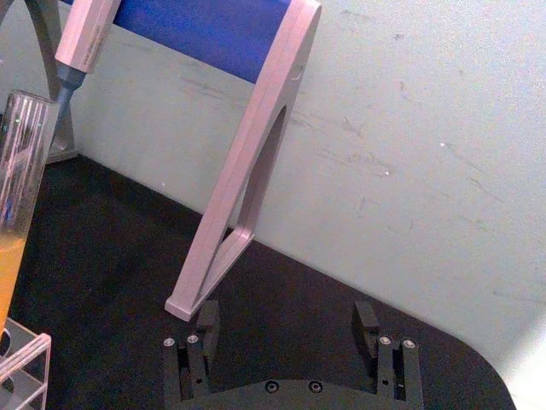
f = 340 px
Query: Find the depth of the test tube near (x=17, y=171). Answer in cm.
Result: 13.6 cm
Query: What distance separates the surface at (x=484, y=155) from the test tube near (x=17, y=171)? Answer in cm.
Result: 39.1 cm
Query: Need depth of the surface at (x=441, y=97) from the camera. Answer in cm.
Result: 34.1 cm
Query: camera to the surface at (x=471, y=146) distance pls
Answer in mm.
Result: 348 mm
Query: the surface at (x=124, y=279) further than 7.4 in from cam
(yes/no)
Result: yes
